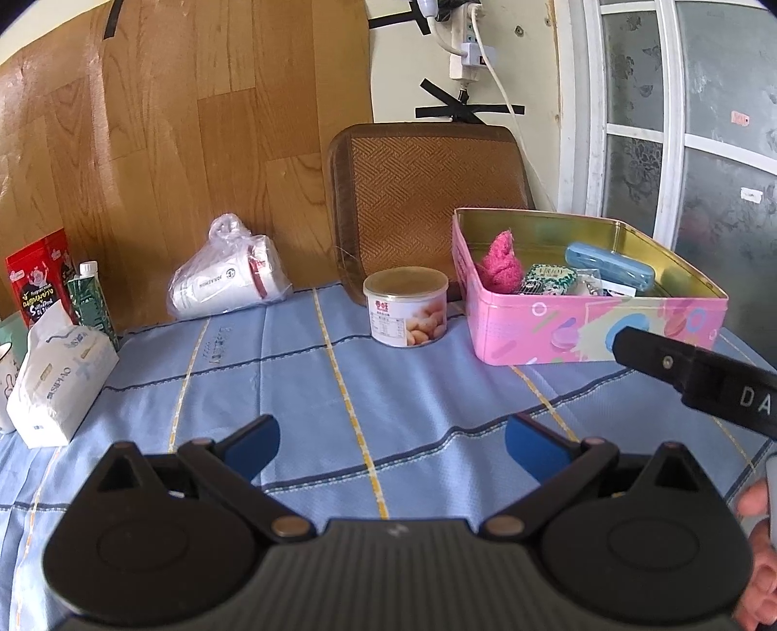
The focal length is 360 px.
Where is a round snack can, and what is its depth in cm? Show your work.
Position in the image: (406, 308)
Edges: (367, 307), (447, 307)
Span in pixels = 447 - 367 = 80 px
Actual span ~ 7.5 cm
Depth = focal length * actual span / span in pixels = 360 * 7.5 / 80 = 33.8 cm
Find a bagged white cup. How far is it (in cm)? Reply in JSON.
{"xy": [228, 277], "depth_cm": 41.5}
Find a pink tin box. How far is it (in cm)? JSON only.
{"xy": [583, 335], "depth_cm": 28.8}
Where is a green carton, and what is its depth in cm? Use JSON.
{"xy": [92, 301], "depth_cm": 34.3}
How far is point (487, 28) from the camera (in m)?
0.460
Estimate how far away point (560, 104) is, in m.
0.575
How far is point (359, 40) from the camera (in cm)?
40.8
